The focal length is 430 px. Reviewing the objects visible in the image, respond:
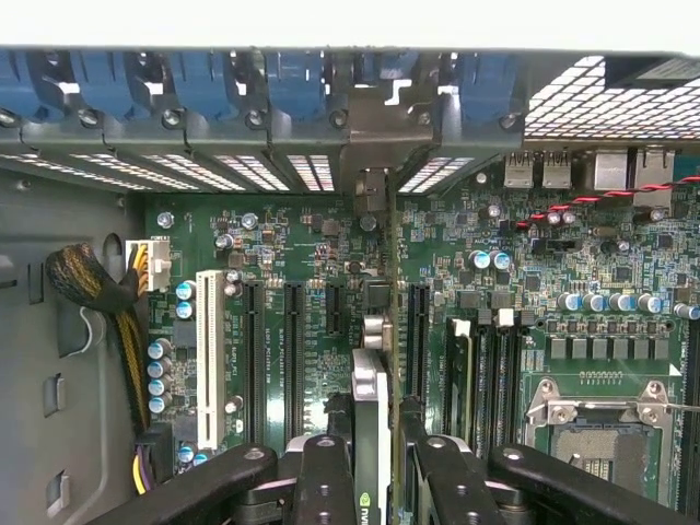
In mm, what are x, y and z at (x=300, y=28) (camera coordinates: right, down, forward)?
(-7, -35, 63)

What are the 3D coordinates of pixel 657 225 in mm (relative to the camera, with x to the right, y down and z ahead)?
(157, -21, 216)

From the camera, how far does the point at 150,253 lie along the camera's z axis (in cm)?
19.3

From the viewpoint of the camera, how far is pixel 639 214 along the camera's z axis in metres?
0.213

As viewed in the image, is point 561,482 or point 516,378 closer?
point 561,482

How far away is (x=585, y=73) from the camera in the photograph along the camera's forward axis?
0.372 ft

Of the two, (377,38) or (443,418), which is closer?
(377,38)

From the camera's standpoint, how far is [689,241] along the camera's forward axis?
0.217 metres

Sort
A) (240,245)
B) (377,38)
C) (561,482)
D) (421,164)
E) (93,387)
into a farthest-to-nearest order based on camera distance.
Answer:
(240,245)
(93,387)
(421,164)
(561,482)
(377,38)

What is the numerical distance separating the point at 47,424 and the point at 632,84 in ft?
0.679

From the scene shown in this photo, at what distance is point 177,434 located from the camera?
0.217 metres

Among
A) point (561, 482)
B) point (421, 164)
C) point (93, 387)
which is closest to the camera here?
point (561, 482)

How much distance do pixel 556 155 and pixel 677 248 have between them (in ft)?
0.283

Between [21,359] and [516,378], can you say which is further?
[516,378]

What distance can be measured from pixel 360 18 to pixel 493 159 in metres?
0.072

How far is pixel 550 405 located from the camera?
0.710 feet

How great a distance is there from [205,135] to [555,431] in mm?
216

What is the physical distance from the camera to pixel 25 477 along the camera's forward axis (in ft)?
0.483

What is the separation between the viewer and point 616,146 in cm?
18.3

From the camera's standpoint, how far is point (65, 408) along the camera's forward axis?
167mm

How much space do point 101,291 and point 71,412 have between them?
0.058 m

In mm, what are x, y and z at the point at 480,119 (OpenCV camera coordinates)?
(31, -35, 101)

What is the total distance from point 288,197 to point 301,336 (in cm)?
7.0
